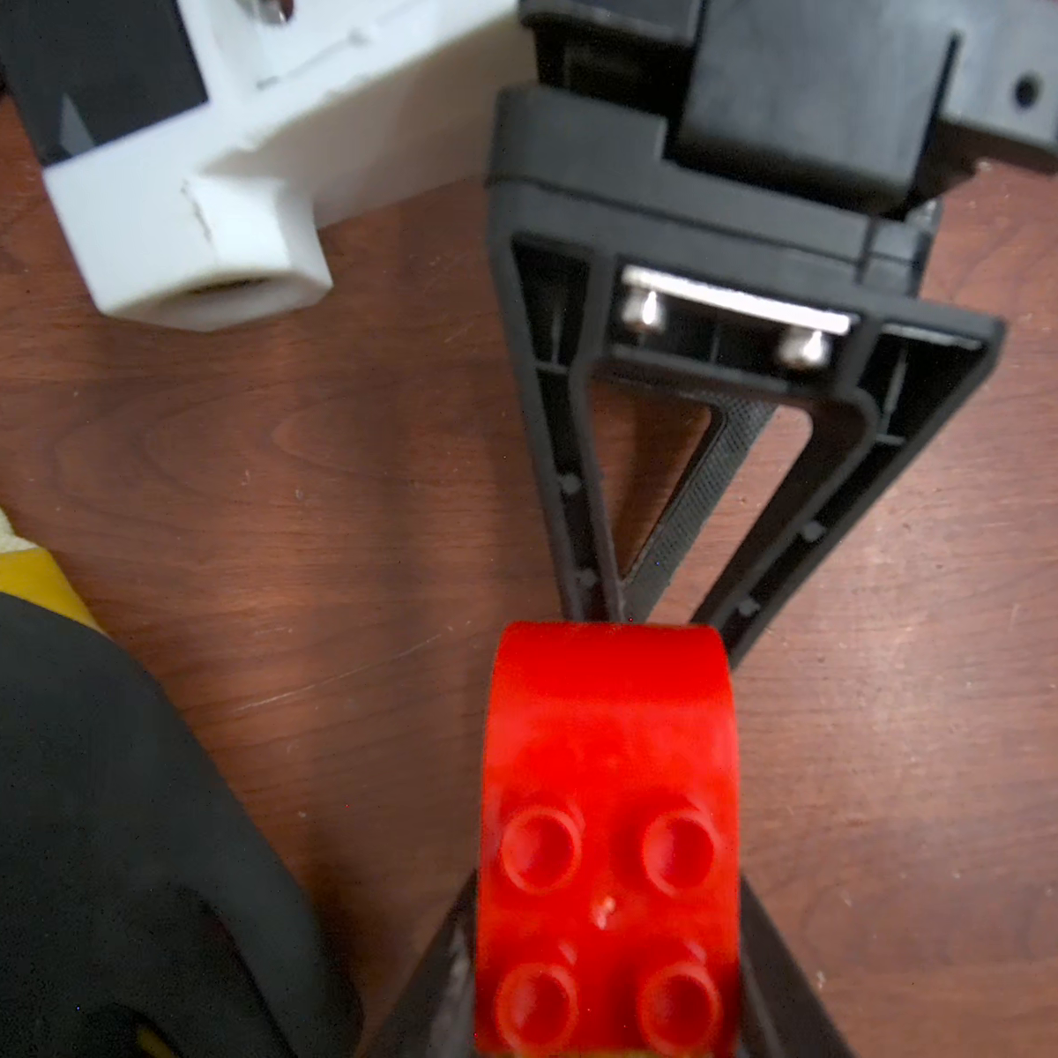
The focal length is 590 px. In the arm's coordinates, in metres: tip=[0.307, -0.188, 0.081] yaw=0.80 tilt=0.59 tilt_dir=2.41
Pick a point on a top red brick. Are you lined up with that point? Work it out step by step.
Top red brick: pixel (606, 778)
Going straight down, the gripper lands at: (610, 881)
Error right in the picture ≈ 0.000 m
Error up in the picture ≈ 0.021 m
Picture right, in the arm's axes = (cos(yaw), sin(yaw)) = (cos(0.80), sin(0.80)) = (0.697, 0.717)
Picture up, in the arm's axes = (-sin(yaw), cos(yaw)) = (-0.717, 0.697)
Move = error right · picture right + error up · picture up = 0.000 · (0.697, 0.717) + 0.021 · (-0.717, 0.697) = (-0.015, 0.015) m
Goal = tip + move = (0.307, -0.188) + (-0.015, 0.015) = (0.292, -0.173) m
Distance to move = √((-0.015)² + 0.015²) = 0.021 m
Lined up (within 0.02 m)? 0.021 ≥ 0.02, so no
